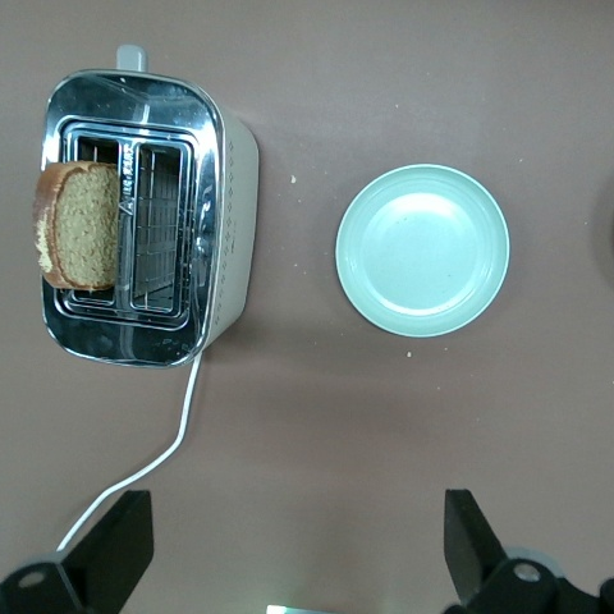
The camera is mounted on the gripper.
Operator: Does reaching the slice at column 78, row 192 mean moving the hand left or right?
Robot: Left
Operator: Does reaching the toaster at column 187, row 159 mean moving the hand left or right?
Robot: Left
Operator: Please report the up or down distance, in the wrist camera image, between the gripper's pointing line and the toaster.
Robot: Up by 16.6 cm
